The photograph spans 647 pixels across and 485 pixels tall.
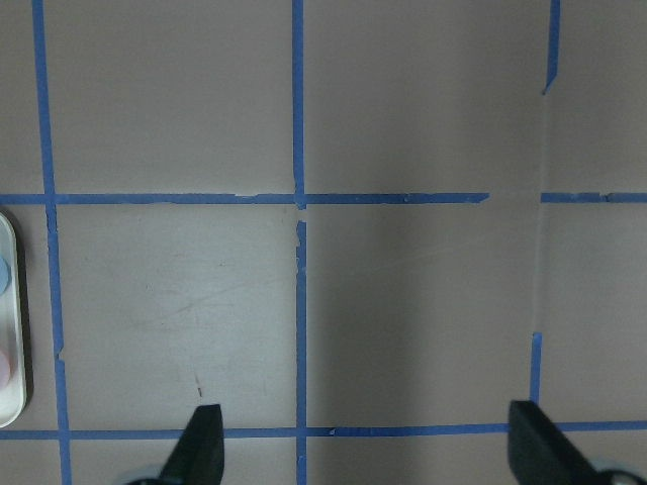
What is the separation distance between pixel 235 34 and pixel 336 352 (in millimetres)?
322

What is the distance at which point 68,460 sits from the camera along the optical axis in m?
0.48

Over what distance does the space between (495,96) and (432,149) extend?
3.10 inches

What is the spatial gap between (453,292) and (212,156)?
273mm

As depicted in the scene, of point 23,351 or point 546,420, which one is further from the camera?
point 23,351

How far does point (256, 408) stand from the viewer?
1.570 feet

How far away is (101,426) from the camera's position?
47.6 centimetres

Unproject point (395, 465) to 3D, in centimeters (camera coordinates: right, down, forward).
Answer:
(7.3, 23.1, 49.0)

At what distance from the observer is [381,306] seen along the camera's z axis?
471 millimetres

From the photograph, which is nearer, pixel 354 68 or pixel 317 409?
pixel 354 68

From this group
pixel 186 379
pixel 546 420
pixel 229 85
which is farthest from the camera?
pixel 186 379

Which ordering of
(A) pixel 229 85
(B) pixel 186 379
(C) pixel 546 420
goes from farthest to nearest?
(B) pixel 186 379
(A) pixel 229 85
(C) pixel 546 420

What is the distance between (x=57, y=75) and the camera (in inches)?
17.25

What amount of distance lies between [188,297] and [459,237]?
0.903 ft

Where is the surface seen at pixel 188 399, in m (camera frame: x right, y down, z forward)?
(-0.140, 0.157, 0.476)

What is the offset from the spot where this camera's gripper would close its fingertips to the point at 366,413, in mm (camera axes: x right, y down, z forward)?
(29, 117, 322)

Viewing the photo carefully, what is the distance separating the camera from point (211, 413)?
0.450 ft

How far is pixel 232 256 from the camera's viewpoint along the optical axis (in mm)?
461

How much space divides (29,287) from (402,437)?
40.3 cm

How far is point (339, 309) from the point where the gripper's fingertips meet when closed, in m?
0.31

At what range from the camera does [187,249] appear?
459 millimetres

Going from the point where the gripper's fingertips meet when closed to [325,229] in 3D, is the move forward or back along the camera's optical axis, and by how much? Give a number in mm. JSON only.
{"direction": "forward", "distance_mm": 301}

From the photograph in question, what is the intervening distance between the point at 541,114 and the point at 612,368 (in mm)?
272

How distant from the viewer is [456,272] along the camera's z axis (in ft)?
1.54

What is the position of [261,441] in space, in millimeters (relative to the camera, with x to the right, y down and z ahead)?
(-67, 202, 483)

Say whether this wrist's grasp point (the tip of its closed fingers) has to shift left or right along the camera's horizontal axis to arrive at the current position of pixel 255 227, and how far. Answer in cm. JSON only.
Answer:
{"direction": "left", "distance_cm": 8.2}
